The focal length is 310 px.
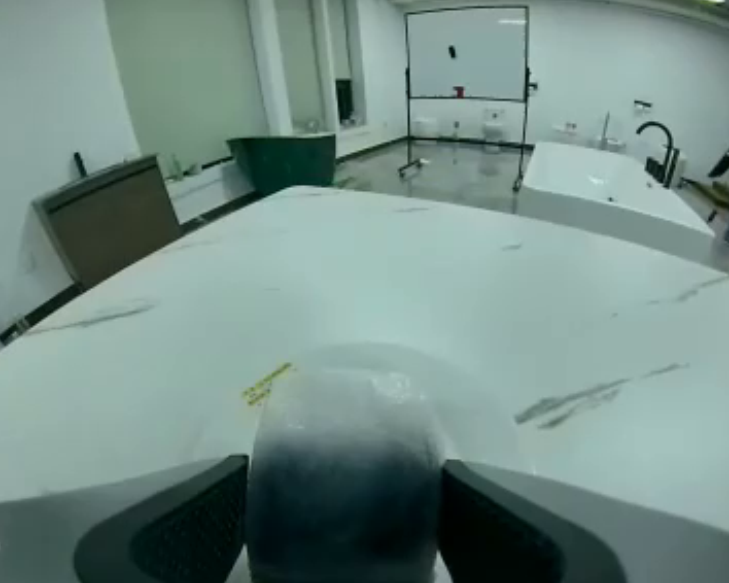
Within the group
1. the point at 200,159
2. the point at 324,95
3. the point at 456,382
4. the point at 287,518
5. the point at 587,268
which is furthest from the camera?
the point at 324,95

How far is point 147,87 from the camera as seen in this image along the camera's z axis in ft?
6.602

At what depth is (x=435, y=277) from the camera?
266 mm

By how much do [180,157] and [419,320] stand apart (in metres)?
3.126

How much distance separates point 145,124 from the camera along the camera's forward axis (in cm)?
210.8

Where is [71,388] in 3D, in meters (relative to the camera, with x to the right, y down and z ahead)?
(-0.224, 0.071, 0.174)

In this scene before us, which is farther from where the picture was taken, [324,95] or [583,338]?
[324,95]

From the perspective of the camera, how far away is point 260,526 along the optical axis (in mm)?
78

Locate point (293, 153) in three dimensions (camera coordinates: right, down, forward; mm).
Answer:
(-652, -1297, 2746)

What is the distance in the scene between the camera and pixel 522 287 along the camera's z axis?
24.7cm

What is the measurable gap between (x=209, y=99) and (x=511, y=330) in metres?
3.424

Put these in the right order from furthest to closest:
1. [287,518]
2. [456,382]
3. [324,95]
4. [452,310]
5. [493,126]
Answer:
[493,126] → [324,95] → [452,310] → [456,382] → [287,518]

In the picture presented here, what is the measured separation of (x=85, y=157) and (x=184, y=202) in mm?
974

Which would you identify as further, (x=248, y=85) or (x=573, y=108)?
(x=573, y=108)

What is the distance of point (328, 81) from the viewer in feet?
12.168

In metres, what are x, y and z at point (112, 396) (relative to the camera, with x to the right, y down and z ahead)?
(-0.174, 0.071, 0.169)

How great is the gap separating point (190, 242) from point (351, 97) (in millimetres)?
4972

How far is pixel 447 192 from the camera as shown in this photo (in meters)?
3.003

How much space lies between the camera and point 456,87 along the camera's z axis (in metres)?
2.842

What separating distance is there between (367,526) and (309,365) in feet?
0.393

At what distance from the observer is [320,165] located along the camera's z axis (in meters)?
2.985

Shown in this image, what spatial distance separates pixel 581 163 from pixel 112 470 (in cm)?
279.3

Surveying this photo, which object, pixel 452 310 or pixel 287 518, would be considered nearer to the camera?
pixel 287 518
